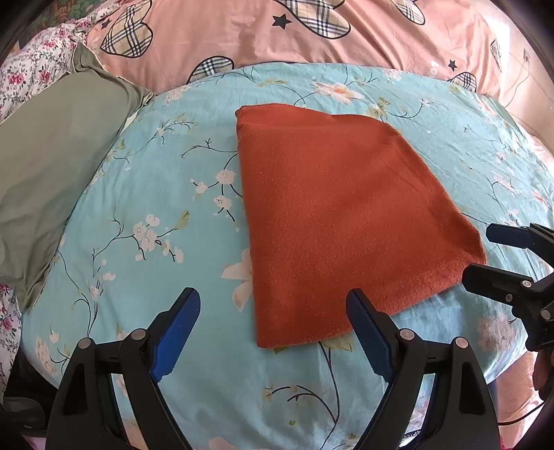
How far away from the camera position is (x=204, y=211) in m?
0.25

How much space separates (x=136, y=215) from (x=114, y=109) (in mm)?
363

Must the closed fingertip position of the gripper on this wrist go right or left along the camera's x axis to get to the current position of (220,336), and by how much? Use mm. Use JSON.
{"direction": "left", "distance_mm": 44}

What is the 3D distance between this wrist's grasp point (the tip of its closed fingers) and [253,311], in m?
0.06

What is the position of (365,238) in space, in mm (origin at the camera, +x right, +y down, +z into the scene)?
(80, 6, 171)

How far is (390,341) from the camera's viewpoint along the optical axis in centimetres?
6.7

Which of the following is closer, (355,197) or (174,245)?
(355,197)

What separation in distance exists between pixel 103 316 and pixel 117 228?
0.424ft

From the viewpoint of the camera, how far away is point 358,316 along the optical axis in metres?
0.10

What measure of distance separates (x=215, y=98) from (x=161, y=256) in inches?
14.42

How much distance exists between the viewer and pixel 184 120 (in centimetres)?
37.0

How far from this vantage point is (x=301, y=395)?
132 millimetres

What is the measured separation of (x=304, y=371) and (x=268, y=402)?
0.04 metres

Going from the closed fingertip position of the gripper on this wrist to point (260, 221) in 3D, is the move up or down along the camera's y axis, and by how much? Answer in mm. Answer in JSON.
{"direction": "up", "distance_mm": 43}

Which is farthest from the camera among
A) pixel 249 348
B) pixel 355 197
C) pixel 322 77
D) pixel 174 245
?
pixel 322 77

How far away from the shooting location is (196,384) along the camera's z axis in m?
0.14

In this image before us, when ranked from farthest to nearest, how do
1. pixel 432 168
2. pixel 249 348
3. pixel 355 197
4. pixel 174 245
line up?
1. pixel 432 168
2. pixel 174 245
3. pixel 355 197
4. pixel 249 348

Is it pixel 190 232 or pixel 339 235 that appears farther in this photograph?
pixel 190 232

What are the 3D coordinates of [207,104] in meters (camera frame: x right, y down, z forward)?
(-0.139, -0.273, 0.386)

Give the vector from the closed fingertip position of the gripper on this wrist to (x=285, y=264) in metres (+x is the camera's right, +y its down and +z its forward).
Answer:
(0.011, -0.008, 0.035)

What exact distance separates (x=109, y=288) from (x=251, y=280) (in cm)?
17.1

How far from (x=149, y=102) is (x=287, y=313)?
0.63 metres

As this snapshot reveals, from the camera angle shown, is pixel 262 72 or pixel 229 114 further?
pixel 262 72

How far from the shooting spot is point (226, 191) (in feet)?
0.86

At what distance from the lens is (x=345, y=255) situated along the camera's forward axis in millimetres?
167

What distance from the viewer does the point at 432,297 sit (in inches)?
6.25

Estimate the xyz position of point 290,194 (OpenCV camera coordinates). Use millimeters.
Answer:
(17, -34, 194)
